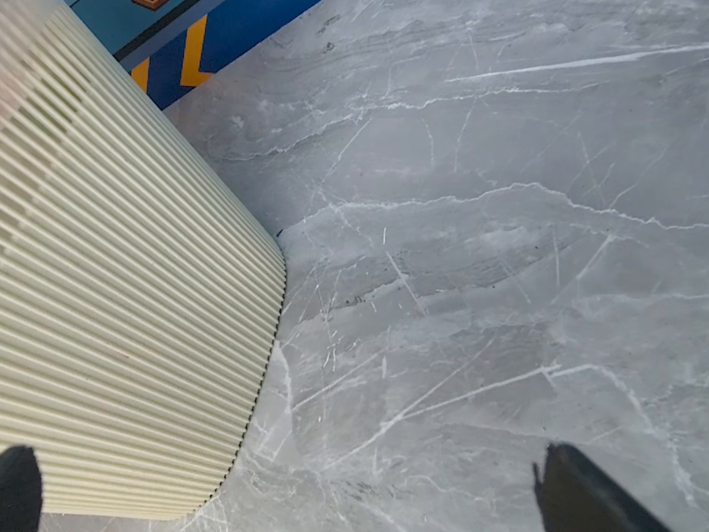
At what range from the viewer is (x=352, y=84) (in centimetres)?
43.4

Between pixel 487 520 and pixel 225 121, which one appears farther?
pixel 225 121

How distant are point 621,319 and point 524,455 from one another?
79 millimetres

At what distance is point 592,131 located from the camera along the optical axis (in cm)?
32.4

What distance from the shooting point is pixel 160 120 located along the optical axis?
0.27 meters

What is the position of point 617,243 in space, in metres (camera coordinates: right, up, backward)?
(0.136, 0.014, -0.293)

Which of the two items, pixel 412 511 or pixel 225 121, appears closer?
pixel 412 511

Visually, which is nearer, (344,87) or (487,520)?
(487,520)

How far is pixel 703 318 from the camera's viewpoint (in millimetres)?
265

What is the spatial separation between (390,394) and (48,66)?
240 millimetres

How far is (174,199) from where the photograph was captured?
0.876 feet

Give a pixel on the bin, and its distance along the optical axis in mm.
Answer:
(50,291), 204 mm

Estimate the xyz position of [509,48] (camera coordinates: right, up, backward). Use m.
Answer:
(0.113, 0.153, -0.376)

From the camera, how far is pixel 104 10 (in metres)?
0.47

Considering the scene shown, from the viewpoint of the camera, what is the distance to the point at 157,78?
1.795 feet

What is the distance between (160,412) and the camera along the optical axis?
0.27 metres

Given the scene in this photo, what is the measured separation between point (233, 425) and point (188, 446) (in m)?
0.04

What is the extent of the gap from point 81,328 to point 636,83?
13.26 inches
